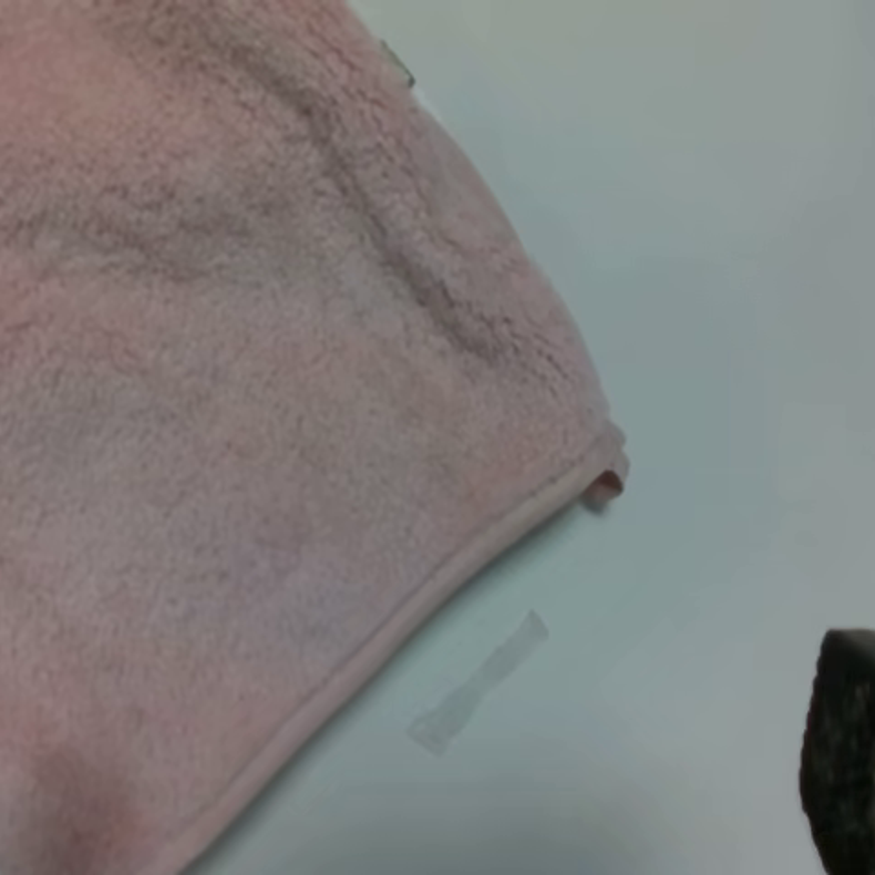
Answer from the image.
In a straight line, how far is the small loop tag near (602, 487) from the fingertips, in cm? Just the number. 14.3
Lateral offset direction of the hem near (491, 545) relative to the TCP: left or right? right
How much approach distance remains between the fingertips and the hem near (491, 545), in cm? Just the number. 10.1
